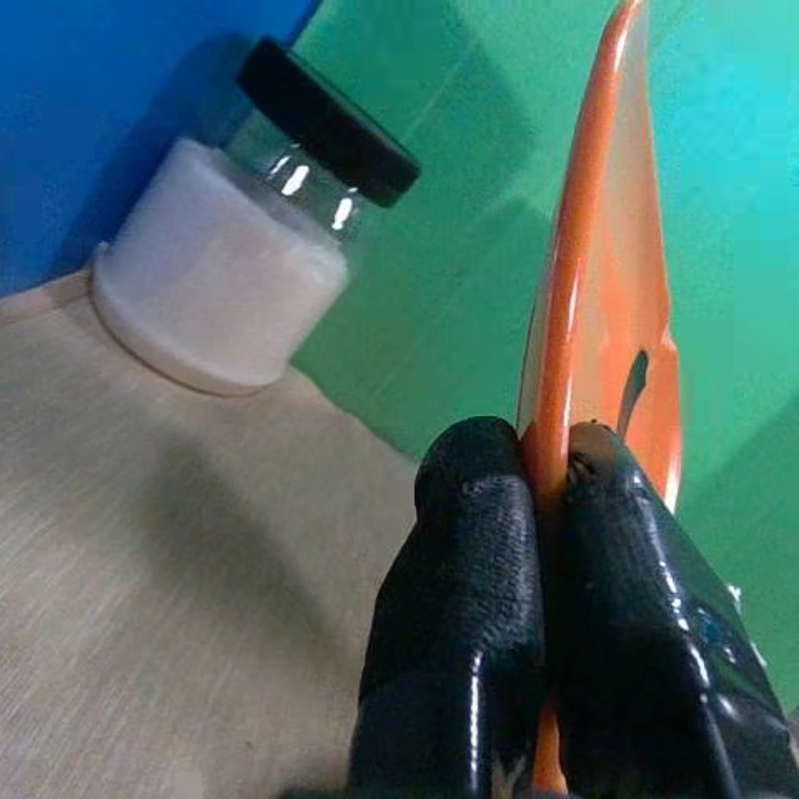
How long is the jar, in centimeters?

Approximately 16.3 centimetres

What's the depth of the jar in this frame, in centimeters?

Approximately 33.6 centimetres

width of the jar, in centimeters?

Approximately 10.7 centimetres

